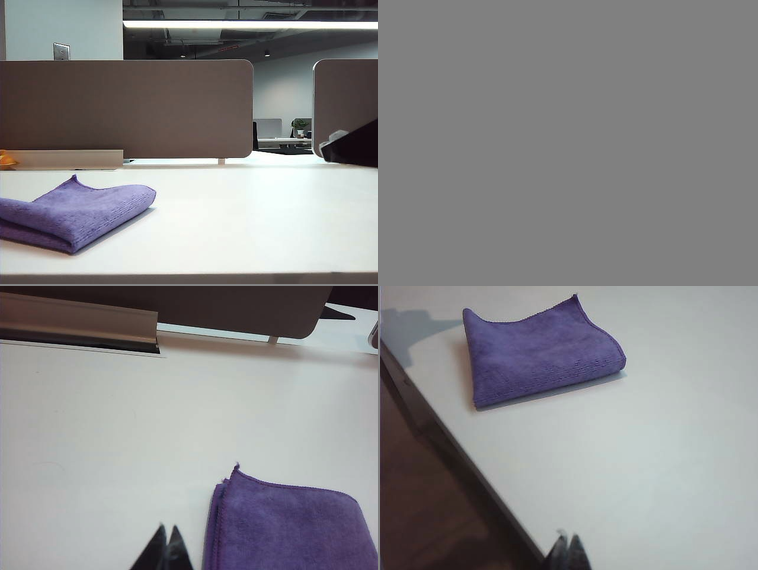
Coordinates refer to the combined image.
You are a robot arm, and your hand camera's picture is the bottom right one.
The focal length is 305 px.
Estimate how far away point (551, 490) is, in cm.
21.7
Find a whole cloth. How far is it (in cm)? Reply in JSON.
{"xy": [541, 349], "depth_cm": 33.1}
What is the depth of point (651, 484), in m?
0.222
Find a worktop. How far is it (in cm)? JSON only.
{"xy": [682, 427], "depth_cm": 26.7}
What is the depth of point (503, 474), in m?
0.227
